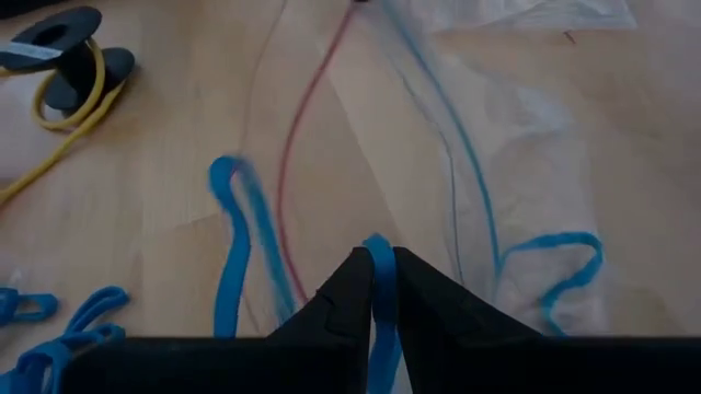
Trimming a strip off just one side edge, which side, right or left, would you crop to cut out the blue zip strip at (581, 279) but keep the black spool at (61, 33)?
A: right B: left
A
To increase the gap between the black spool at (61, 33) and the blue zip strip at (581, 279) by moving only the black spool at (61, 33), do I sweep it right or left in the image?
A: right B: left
B
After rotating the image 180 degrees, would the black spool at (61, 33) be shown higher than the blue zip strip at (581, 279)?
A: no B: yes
A
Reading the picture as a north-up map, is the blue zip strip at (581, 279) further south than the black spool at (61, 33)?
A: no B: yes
B
